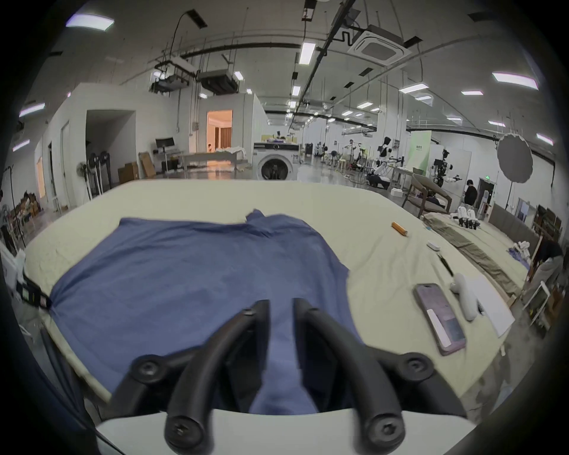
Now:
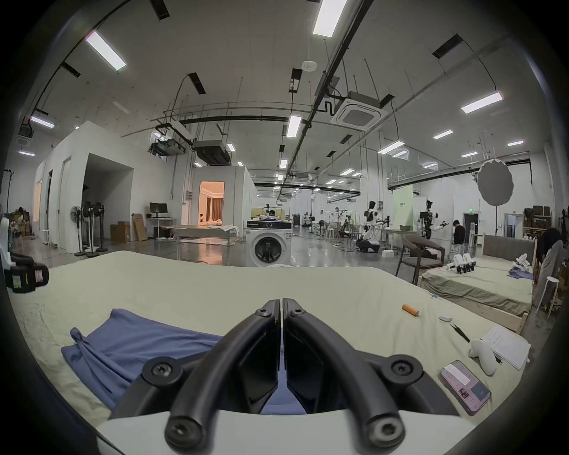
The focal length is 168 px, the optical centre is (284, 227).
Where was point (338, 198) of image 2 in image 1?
[354, 132]
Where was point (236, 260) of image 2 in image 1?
hidden
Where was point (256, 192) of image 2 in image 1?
[267, 120]
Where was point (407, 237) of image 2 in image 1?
[416, 177]
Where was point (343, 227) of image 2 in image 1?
[356, 160]
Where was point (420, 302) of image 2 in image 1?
[412, 227]
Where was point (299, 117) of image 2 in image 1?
[313, 44]
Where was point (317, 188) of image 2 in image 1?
[332, 119]
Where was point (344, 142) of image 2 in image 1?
[364, 75]
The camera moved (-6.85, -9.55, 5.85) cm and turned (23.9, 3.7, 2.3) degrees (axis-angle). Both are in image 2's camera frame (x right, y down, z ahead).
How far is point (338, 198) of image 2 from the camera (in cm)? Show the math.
Same point in image 1: (354, 132)
Lens distortion: too large to triangulate
Estimated depth ≈ 836.6 cm
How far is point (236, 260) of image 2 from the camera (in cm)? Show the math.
Same point in image 1: hidden, so can't triangulate
Estimated depth ≈ 333.7 cm
